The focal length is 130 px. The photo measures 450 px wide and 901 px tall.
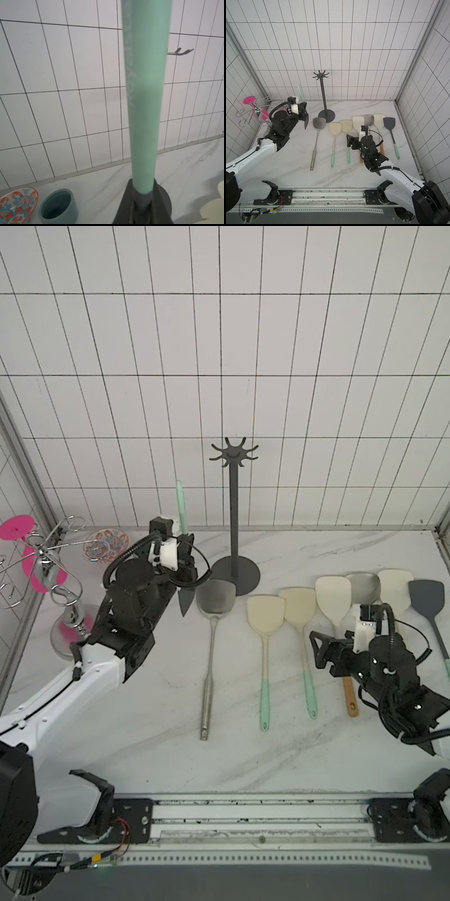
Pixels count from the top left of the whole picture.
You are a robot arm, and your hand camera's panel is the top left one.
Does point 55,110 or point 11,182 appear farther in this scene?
point 11,182

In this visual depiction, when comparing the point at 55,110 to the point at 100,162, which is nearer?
the point at 55,110

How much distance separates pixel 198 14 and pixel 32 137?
0.655 metres

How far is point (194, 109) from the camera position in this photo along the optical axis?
1.688 ft

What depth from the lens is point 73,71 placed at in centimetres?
39.6

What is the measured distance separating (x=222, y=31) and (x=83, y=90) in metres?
0.540

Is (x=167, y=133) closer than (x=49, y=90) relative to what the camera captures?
No

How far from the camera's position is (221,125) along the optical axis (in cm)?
57.7

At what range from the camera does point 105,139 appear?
50.5 cm

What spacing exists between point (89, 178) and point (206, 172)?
0.439m

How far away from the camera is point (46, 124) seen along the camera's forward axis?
17.54 inches

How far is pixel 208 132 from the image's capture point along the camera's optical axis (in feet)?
1.916

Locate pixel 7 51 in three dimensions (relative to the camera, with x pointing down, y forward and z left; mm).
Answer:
(-136, 360, 242)

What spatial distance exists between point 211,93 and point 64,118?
608 millimetres

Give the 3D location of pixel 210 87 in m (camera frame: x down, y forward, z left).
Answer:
(-0.104, 0.479, -0.434)

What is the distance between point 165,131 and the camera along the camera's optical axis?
54.2 cm

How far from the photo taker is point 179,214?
32.6cm
